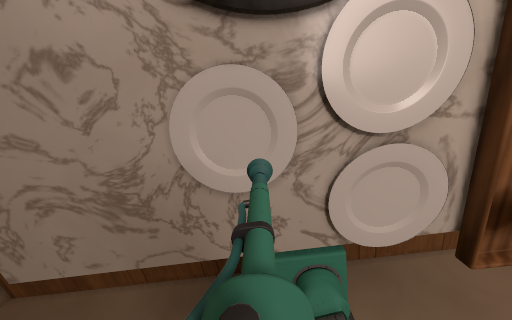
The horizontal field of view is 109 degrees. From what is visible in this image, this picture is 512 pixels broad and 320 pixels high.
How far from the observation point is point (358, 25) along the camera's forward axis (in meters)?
0.384

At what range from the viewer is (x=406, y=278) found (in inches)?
59.15

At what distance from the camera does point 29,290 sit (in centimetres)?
192.6

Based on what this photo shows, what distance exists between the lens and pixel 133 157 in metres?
0.494

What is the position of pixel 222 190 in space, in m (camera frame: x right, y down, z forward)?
(-0.092, 0.084, 0.505)

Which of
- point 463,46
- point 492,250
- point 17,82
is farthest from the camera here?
point 492,250

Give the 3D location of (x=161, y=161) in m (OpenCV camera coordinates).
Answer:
(-0.256, 0.004, 0.496)

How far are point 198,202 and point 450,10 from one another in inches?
28.58

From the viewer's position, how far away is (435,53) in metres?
0.404

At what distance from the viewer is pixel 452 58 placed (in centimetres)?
40.0

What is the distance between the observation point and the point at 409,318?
1252mm

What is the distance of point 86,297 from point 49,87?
7.869 feet

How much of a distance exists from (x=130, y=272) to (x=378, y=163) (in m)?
2.353

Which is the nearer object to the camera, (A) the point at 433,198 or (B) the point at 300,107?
(B) the point at 300,107

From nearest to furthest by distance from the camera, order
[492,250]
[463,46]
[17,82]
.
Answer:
[463,46] < [17,82] < [492,250]

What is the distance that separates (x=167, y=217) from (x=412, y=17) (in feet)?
2.550

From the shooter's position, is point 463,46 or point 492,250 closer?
point 463,46

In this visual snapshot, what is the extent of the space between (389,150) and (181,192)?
1.860 ft

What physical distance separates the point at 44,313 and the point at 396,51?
10.392 feet

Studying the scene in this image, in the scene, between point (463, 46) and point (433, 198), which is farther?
point (433, 198)

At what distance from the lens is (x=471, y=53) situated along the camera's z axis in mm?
395

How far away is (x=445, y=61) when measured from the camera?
402 mm

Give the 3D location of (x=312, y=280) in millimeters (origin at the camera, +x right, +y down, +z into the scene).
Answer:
(186, 396, 602)
